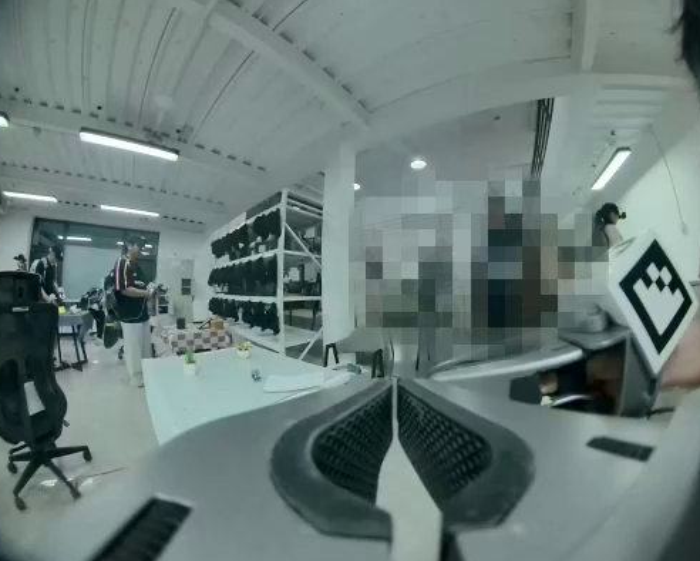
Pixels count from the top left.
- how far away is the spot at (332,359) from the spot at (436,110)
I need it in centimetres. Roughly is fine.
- Roughly 251 cm.
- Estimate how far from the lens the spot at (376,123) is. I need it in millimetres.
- About 1896 mm.
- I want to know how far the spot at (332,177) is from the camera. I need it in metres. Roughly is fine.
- Roughly 2.21 m from the viewpoint.
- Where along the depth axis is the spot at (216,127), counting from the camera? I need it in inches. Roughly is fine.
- It's roughly 83 in from the lens.
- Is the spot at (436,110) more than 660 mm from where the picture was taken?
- Yes
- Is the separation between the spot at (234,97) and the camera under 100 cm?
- No
